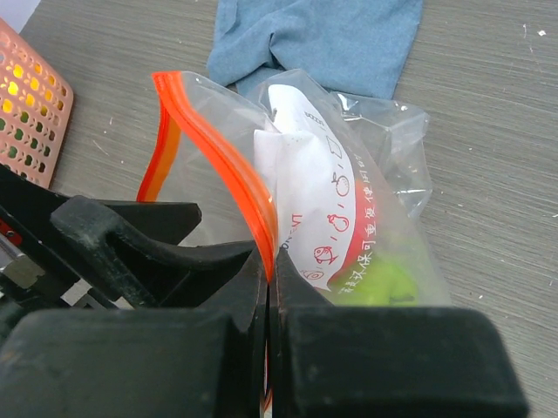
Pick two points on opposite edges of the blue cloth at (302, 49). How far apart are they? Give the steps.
Physical size: about 23.2 cm
Edges: (213, 49), (409, 49)
Size in pixels = 409 - 213 = 196 px
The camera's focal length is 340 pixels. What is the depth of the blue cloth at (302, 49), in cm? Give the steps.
Depth = focal length * physical size / size in pixels = 340 * 23.2 / 196 = 40.2 cm
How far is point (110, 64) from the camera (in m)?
0.486
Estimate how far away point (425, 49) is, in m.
0.399
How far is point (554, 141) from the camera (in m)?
0.345
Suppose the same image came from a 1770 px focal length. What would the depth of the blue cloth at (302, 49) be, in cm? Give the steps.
Depth = focal length * physical size / size in pixels = 1770 * 23.2 / 196 = 209.5 cm
